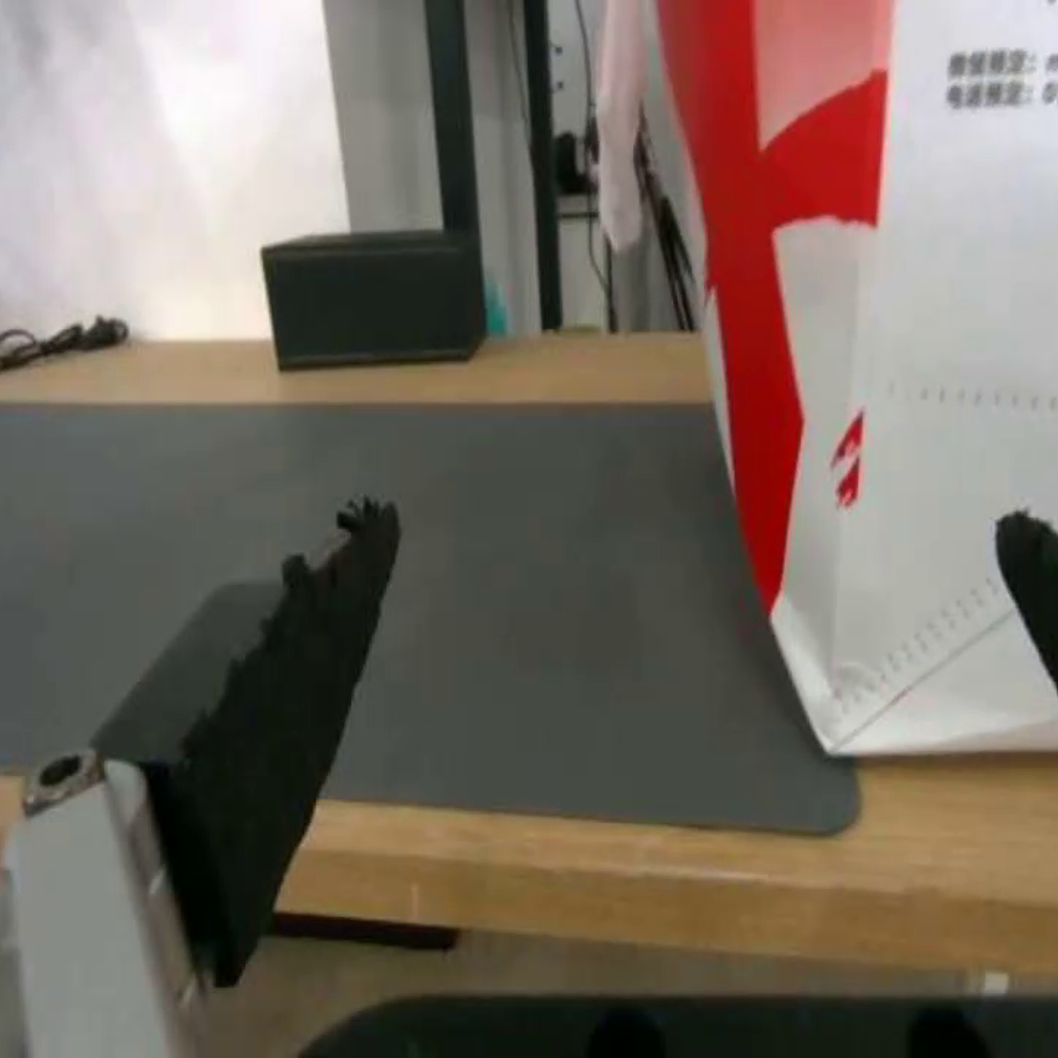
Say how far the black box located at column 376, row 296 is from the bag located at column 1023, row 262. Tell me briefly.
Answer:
Looks like 66.3 cm.
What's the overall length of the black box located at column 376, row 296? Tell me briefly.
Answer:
Looks like 22.1 cm.
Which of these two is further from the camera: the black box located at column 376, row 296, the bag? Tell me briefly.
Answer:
It would be the black box.
